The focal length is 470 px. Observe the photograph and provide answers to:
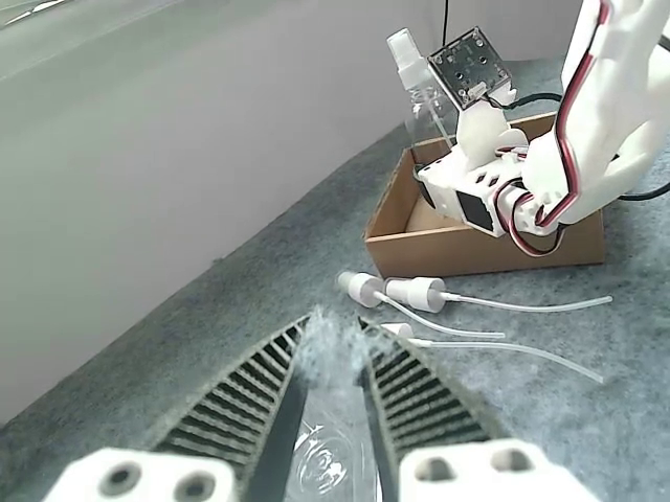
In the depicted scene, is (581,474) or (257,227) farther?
(257,227)

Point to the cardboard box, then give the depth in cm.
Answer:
(482,252), 32.1 cm

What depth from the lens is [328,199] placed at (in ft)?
1.783

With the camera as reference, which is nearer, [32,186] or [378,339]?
[378,339]

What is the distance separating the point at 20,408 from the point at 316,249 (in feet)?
1.016

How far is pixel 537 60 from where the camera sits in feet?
2.042

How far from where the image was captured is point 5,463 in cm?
38.0

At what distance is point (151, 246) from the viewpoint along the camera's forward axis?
484 millimetres

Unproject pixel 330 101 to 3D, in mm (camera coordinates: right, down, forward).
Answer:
(-6, -182, 583)

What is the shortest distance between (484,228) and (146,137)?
13.20 inches

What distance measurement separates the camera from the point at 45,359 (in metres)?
0.443

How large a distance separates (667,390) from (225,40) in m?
0.472

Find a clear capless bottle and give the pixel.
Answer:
(330, 440)

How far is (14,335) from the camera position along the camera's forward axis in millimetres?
424

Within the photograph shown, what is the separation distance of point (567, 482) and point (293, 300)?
1.108 feet

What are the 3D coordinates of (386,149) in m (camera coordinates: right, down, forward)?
(0.065, -0.128, 0.598)

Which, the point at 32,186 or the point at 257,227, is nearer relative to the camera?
the point at 32,186

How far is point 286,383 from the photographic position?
105 millimetres

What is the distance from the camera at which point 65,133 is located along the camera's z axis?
419 mm
